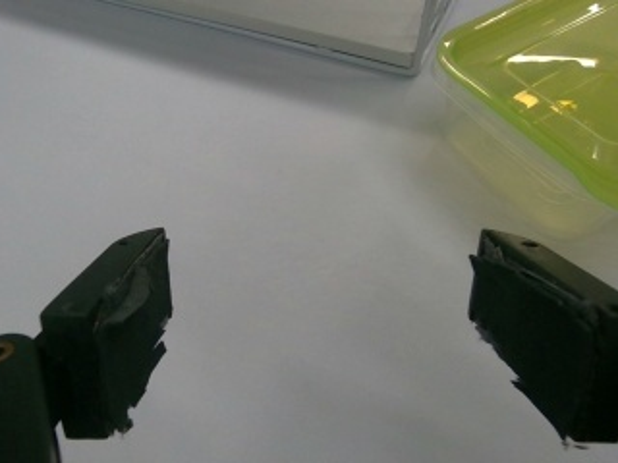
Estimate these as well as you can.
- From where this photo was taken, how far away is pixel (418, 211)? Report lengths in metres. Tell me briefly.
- The scene depth at pixel (418, 211) is 0.205 m.
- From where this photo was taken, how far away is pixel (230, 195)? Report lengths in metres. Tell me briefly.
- The scene depth at pixel (230, 195) is 0.214 m.
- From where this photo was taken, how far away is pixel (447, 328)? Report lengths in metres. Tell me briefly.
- The scene depth at pixel (447, 328) is 0.174 m.
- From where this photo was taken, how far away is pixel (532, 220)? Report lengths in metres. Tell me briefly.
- The scene depth at pixel (532, 220) is 0.199 m.
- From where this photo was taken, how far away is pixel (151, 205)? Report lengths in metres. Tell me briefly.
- The scene depth at pixel (151, 205) is 0.213 m.
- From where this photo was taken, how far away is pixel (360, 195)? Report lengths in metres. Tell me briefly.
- The scene depth at pixel (360, 195) is 0.211 m.
